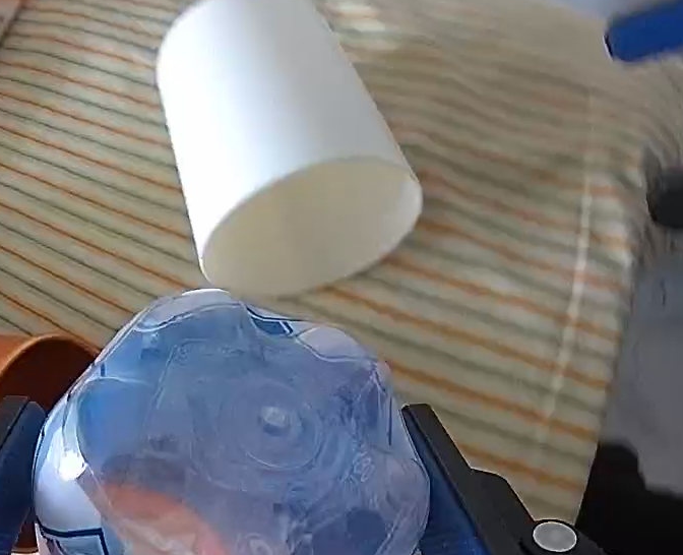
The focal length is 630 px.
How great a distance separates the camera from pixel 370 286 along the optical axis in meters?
0.23

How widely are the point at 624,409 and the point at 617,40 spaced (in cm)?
88.5

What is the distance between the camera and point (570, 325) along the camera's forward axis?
0.710 feet

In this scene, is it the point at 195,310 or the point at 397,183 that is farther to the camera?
the point at 397,183

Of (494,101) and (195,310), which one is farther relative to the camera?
(494,101)

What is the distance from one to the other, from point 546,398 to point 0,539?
0.18 m

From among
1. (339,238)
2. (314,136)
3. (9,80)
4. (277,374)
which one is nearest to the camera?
(277,374)

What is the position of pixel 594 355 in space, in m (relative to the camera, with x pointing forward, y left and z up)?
(0.211, -0.091, -0.028)

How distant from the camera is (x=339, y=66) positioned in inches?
7.79

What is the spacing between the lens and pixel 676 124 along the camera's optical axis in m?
0.25

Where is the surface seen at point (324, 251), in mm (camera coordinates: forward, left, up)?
(210, 6, 9)

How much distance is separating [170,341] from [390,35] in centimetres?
22.0

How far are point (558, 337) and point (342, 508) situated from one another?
0.503 feet

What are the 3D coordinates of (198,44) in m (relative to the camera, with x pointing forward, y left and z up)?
(0.199, 0.047, 0.079)

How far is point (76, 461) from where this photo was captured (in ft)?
0.25

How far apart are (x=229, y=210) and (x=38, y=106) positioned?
0.18m

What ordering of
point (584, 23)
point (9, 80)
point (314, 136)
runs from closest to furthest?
point (314, 136)
point (584, 23)
point (9, 80)

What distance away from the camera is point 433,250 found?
23.3 centimetres

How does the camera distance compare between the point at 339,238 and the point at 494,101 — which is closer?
the point at 339,238

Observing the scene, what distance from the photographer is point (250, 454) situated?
0.268 ft

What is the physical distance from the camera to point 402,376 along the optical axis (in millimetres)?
215

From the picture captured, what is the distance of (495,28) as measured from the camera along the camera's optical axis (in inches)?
10.54

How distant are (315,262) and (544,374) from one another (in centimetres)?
9.0
